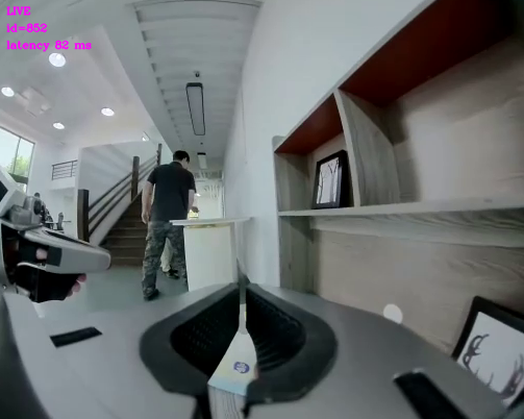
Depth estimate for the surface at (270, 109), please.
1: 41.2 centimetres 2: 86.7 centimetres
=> 2
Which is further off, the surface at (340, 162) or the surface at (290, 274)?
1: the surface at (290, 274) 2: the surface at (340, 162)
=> 1
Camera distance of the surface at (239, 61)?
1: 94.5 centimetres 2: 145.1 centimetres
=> 2
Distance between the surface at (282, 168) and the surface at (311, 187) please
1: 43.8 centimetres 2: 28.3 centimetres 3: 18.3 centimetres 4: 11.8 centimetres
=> 4
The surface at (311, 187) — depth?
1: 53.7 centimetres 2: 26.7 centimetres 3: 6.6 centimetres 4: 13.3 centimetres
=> 1
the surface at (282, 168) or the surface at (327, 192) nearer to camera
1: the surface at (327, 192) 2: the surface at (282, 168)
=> 1
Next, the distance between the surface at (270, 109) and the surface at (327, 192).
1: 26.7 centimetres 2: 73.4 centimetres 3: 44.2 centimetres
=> 2
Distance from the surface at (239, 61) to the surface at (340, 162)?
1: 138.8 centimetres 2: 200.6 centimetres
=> 2
